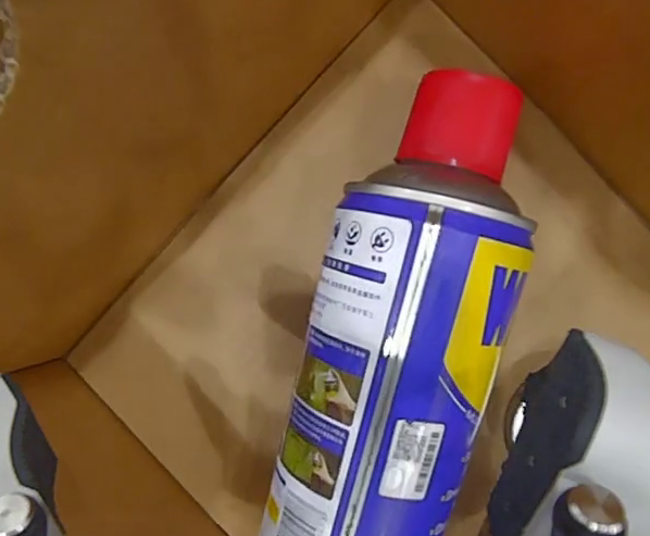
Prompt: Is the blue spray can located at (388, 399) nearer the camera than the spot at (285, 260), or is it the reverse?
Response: the blue spray can located at (388, 399)

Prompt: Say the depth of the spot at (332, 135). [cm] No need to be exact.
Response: 21 cm

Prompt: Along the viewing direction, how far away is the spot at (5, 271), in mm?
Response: 147 mm

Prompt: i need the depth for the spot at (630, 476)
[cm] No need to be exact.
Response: 7 cm

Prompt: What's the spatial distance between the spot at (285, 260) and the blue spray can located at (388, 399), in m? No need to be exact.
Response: 0.09 m

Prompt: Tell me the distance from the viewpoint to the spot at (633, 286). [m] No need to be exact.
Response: 0.20 m

